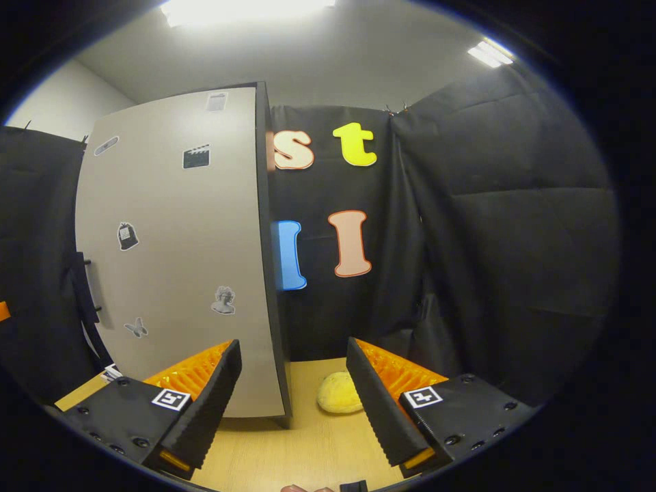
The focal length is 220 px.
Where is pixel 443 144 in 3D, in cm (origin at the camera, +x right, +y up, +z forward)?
(47.0, 44.3, 68.9)

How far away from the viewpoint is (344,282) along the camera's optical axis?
3.020 ft

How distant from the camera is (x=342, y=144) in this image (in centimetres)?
92.0

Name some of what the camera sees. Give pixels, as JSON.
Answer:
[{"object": "counter", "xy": [305, 451]}, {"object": "handle", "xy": [83, 287]}]

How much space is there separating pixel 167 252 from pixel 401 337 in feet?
3.346

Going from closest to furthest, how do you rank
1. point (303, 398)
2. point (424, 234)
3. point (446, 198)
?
point (303, 398)
point (446, 198)
point (424, 234)

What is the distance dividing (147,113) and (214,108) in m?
0.143

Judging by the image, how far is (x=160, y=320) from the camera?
0.257m

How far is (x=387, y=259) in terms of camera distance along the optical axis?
98.0cm

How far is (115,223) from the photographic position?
225 mm

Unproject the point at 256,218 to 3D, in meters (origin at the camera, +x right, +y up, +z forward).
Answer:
(-0.106, 0.048, 0.313)

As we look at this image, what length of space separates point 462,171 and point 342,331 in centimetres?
89.1

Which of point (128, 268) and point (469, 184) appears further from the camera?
point (469, 184)

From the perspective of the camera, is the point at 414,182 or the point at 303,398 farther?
the point at 414,182

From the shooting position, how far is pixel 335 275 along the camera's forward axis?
905 mm

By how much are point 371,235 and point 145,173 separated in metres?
0.867

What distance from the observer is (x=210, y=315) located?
290 millimetres

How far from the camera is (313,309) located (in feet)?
2.855
